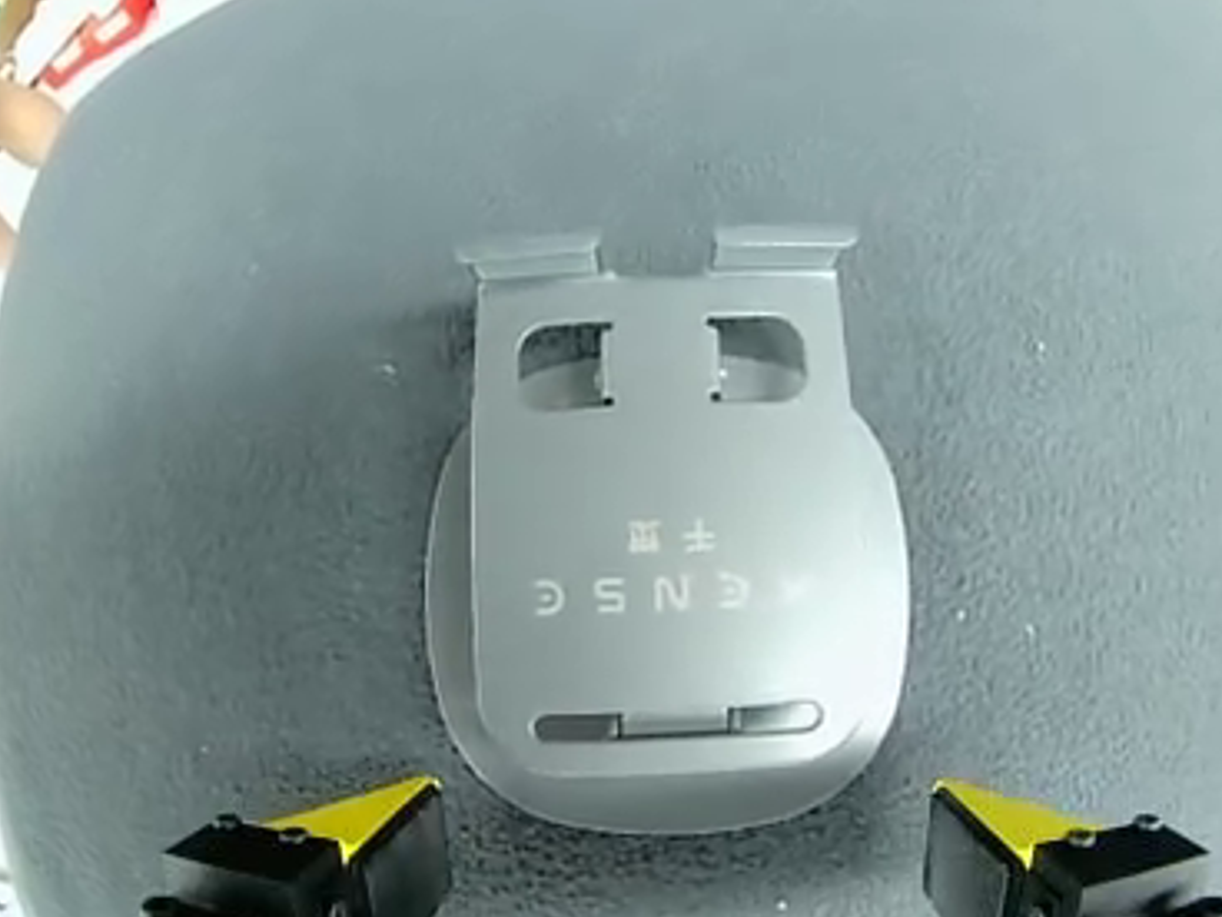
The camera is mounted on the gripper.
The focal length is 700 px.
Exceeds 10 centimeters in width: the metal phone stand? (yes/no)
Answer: No
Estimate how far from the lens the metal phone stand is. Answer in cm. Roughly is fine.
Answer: 10 centimeters
